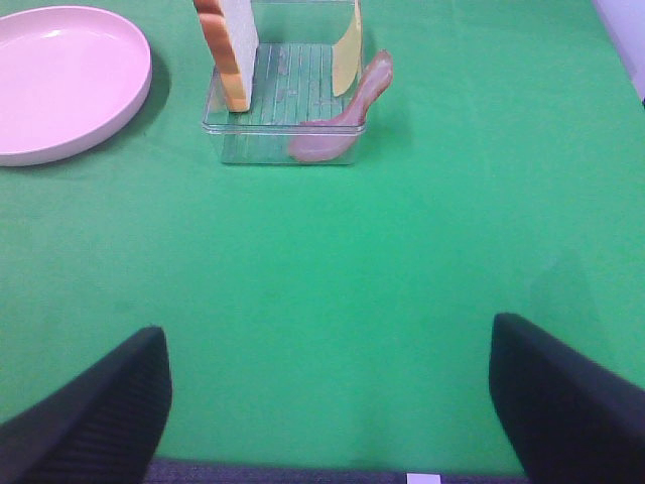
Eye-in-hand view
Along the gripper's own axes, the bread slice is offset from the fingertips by 6.8 cm to the left, 7.9 cm up and 33.2 cm forward.
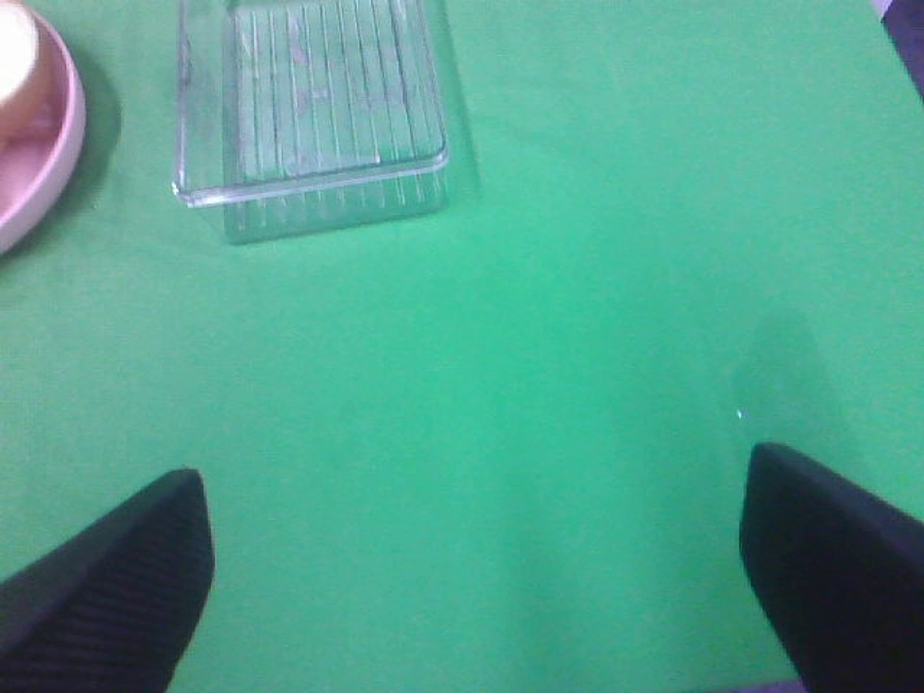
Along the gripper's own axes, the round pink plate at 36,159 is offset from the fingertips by 23.2 cm to the left, 1.1 cm up and 31.8 cm forward.
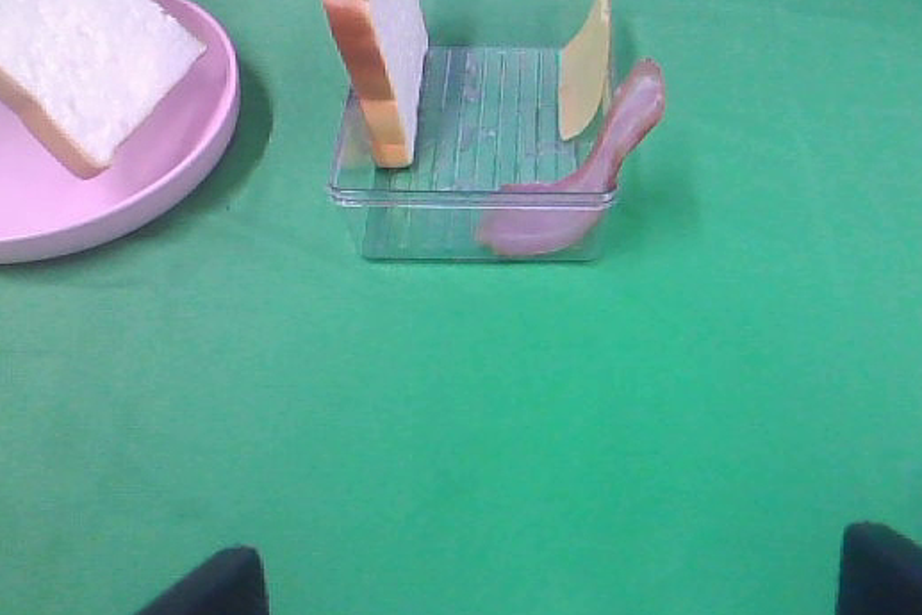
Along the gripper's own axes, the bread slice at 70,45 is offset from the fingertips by 20.9 cm to the left, 6.2 cm up and 34.3 cm forward.
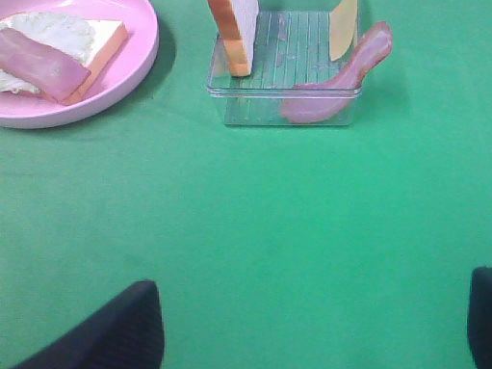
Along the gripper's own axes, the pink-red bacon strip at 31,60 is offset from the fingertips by 24.2 cm to the left, 1.9 cm up and 35.2 cm forward.
